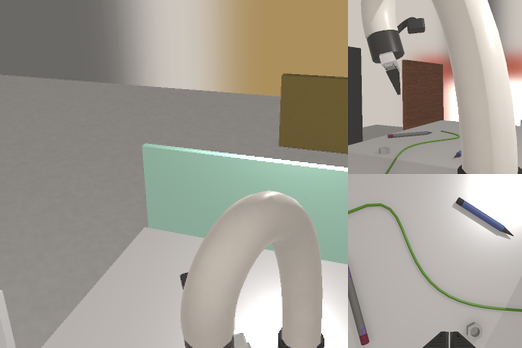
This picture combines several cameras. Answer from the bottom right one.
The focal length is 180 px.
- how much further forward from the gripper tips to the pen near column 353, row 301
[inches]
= 3.7
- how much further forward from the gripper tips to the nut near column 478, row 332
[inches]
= 4.0
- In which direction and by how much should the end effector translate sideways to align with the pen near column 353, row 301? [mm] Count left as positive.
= 119
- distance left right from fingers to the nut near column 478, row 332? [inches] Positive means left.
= -1.5
